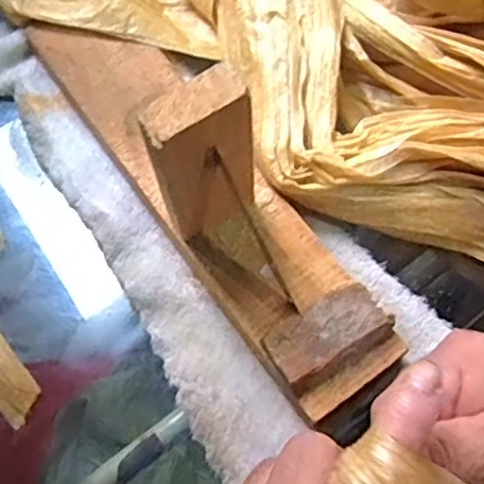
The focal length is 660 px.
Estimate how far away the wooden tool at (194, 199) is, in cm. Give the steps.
Edges: (59, 27), (339, 414)
Physical size parallel to the image plane ≈ 22.7 cm
Size in the image = √((339 - 59)² + (414 - 27)²) = 478 px
Distance from the camera = focal length × physical size / size in the image = 660 × 22.7 / 478 = 31.3 cm
